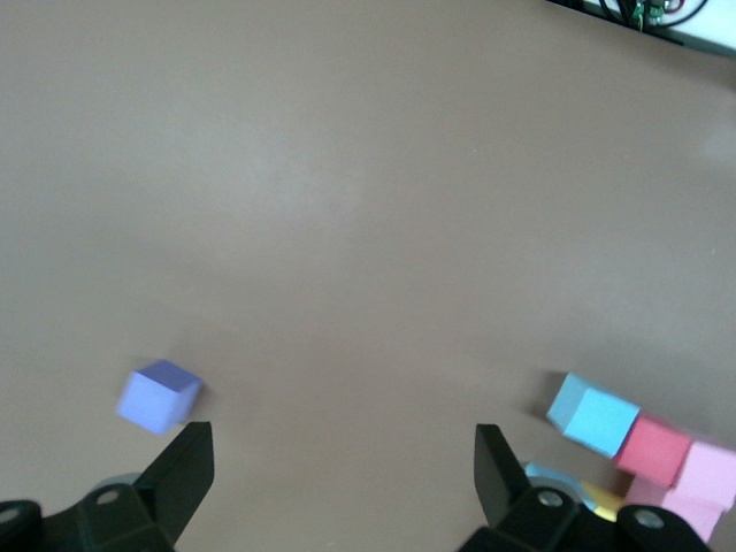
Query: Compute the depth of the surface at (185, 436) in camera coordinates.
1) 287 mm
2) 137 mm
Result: 2
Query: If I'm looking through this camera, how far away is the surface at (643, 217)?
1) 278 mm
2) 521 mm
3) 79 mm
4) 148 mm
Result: 2
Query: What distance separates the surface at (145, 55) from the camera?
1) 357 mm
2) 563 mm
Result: 2
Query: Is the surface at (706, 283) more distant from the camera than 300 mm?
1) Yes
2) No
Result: 1
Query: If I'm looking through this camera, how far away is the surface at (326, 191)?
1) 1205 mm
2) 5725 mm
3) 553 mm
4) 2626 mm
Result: 3
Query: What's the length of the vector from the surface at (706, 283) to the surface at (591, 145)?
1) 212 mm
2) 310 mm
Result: 1
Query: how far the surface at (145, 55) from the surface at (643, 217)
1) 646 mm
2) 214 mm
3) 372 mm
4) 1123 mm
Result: 1
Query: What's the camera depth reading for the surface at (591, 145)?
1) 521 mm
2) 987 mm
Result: 1
